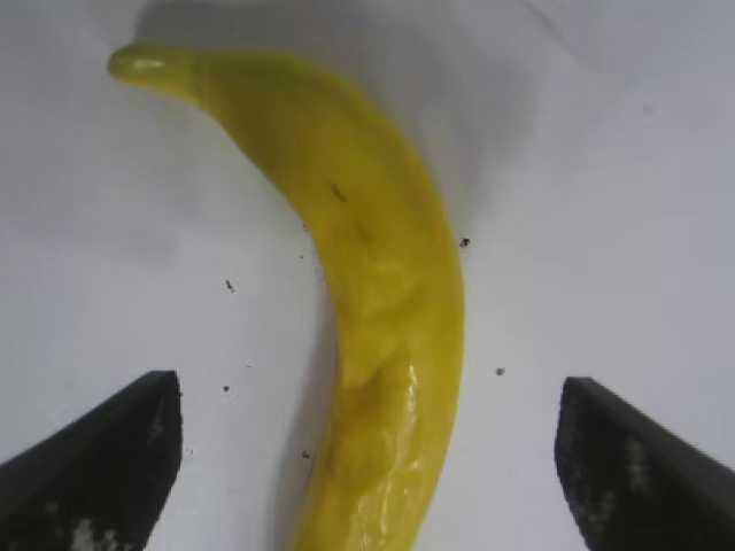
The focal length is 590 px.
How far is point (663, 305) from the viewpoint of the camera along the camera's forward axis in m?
0.186

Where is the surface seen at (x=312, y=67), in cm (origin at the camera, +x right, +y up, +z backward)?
(-1.5, 5.0, -14.9)

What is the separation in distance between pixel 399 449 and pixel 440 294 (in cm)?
4.1

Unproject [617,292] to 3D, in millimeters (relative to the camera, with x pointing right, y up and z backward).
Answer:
(77, -9, -184)

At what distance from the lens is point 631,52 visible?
0.563ft

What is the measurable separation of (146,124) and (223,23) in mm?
35

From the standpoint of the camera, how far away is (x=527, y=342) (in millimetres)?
185

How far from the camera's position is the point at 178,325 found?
17.6 centimetres

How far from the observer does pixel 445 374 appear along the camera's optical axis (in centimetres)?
15.1

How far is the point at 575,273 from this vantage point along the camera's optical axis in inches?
7.18

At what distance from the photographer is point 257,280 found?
0.175 meters

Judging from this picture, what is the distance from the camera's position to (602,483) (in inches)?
4.06

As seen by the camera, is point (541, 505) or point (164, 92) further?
point (541, 505)

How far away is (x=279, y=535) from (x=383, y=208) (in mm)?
118

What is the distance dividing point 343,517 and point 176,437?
0.192ft

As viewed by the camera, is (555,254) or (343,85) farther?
(555,254)

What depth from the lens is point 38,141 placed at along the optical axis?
6.45 inches

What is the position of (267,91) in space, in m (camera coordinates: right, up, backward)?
(-0.025, 0.041, -0.142)

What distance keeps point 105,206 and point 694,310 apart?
181 mm
